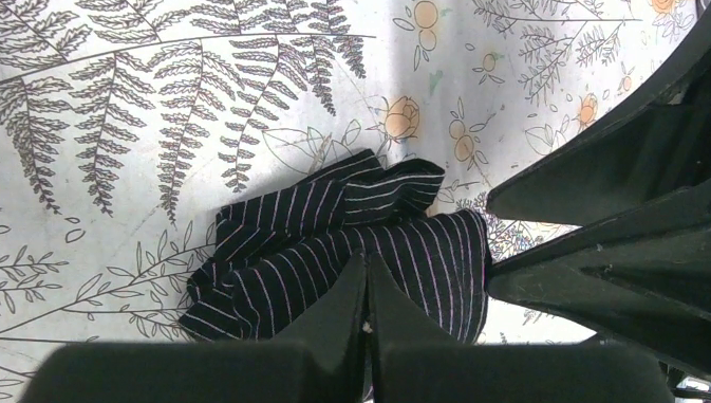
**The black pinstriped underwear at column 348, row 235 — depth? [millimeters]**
157mm

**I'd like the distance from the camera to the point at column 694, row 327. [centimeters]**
14.4cm

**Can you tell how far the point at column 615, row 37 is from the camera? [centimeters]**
26.6cm

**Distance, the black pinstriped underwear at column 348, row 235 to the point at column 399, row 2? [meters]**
0.094m

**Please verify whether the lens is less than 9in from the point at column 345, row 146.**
yes

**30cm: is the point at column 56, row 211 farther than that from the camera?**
no

